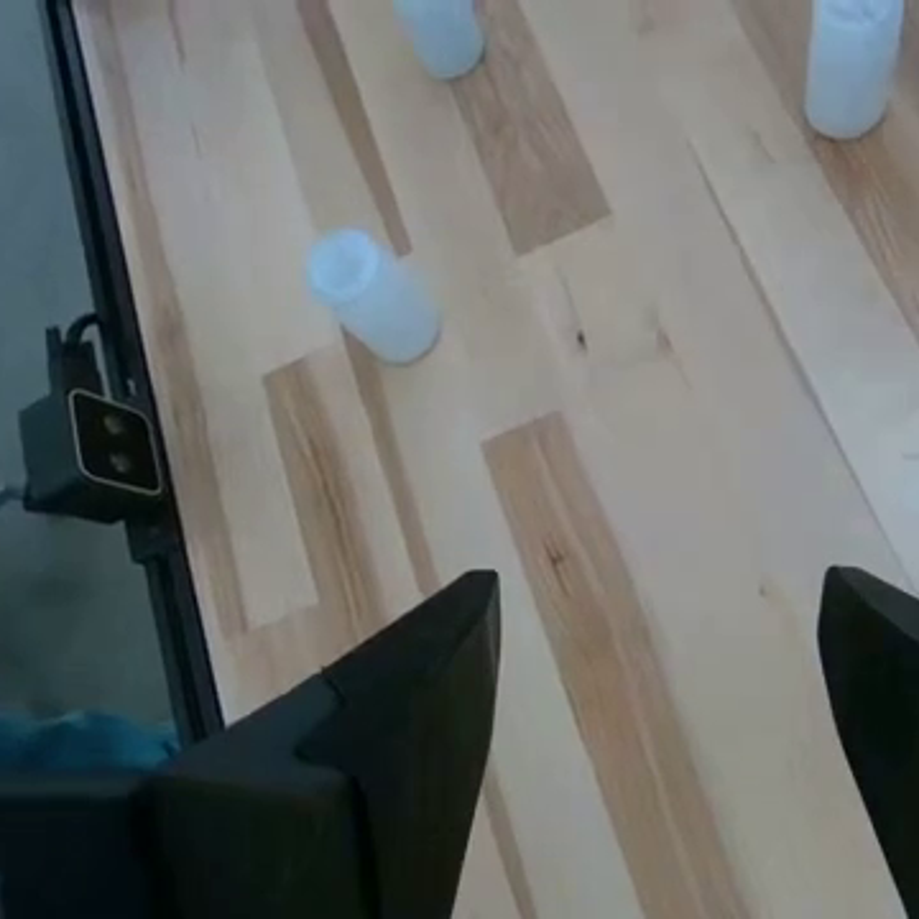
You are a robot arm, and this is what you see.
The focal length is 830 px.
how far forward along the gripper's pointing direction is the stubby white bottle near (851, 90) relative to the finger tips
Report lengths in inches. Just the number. 10
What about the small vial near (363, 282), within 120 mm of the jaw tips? No
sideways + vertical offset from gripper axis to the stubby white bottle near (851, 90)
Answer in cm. right 9, up 8
